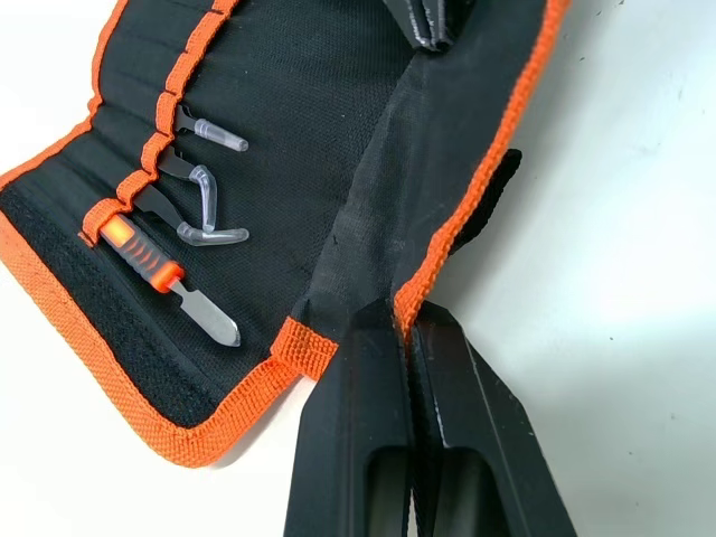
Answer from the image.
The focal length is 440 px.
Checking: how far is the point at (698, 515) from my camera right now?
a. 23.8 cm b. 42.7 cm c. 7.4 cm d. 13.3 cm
c
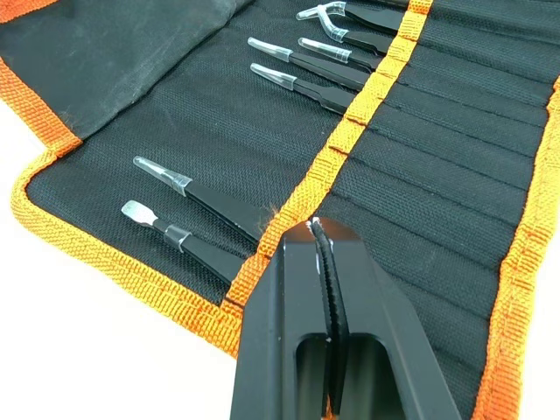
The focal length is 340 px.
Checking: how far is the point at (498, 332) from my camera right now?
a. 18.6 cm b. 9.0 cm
b
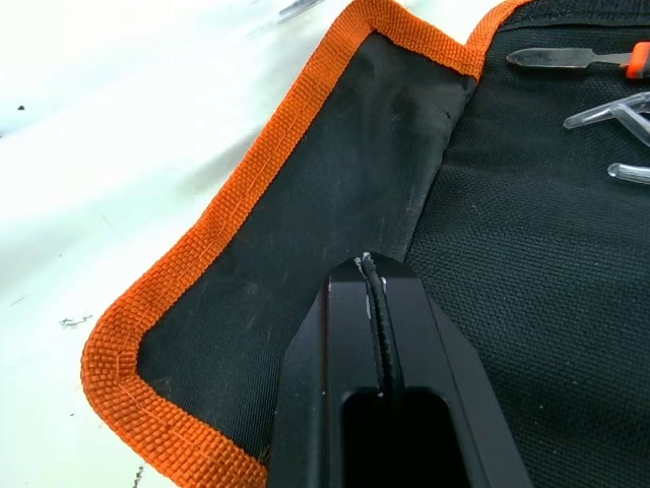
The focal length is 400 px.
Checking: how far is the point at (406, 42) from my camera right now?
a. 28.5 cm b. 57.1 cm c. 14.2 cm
c
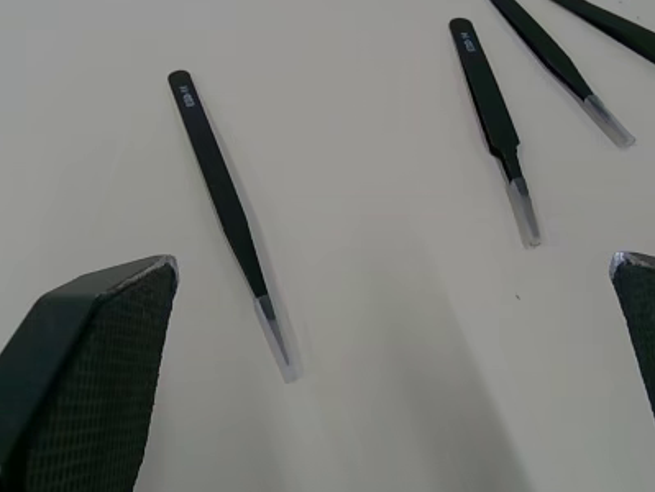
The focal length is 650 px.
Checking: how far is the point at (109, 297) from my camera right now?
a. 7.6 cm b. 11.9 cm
a
